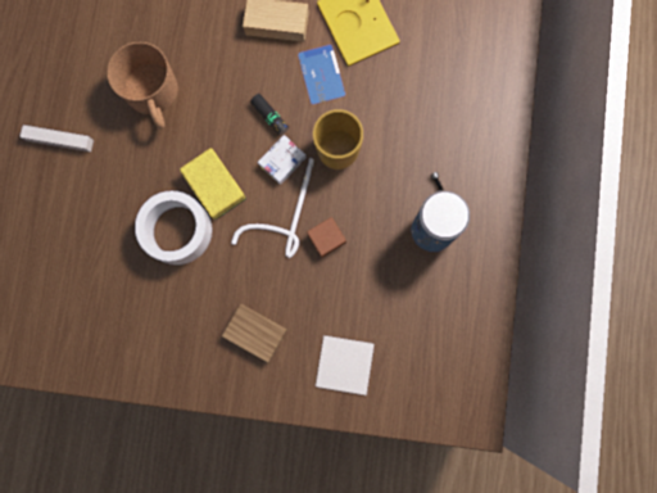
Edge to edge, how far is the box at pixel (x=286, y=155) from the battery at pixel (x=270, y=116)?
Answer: 0.7 cm
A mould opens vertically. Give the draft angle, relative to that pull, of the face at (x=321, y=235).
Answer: 90°
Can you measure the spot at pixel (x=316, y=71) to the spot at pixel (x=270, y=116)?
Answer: 10.6 cm
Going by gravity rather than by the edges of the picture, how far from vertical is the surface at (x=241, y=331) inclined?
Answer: 90°
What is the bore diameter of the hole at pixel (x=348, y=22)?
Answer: 4.0 cm
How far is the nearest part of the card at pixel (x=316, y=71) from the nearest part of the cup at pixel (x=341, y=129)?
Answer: 4.9 cm
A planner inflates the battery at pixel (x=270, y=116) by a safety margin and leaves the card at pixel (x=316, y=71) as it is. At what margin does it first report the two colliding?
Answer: 5.3 cm
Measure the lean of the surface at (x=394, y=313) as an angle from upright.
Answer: 90°
